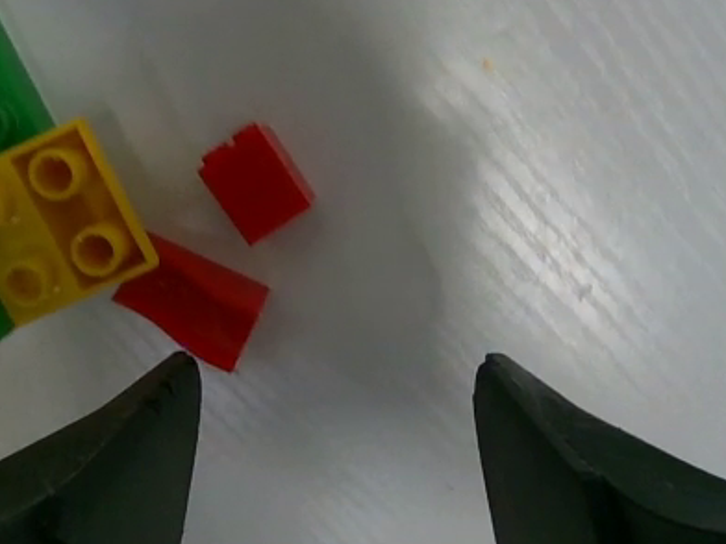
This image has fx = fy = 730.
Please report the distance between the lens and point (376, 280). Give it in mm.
It's roughly 169 mm from the lens.
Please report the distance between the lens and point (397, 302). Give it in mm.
It's roughly 171 mm from the lens.
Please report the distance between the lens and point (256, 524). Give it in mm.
It's roughly 186 mm from the lens.
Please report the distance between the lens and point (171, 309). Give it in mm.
It's roughly 159 mm from the lens.
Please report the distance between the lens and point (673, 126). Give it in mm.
It's roughly 161 mm from the lens.
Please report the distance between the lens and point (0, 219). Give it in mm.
It's roughly 132 mm from the lens.
